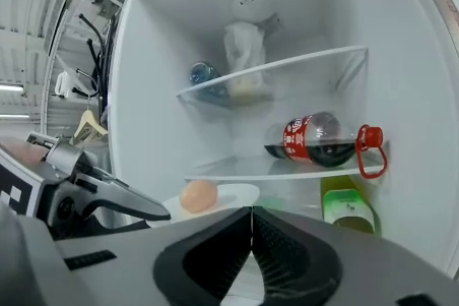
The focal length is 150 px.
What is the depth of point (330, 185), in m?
0.35
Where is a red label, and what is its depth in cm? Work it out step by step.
Pixel: (296, 129)
Edge pixels: (298, 119), (298, 161)
Apparent span = 161 − 119 = 42 px
Actual span ≈ 8.5 cm
Depth = focal length × actual span / apparent span = 150 × 8.5 / 42 = 30.4 cm
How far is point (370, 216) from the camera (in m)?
0.20
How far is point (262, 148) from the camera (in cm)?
56.4
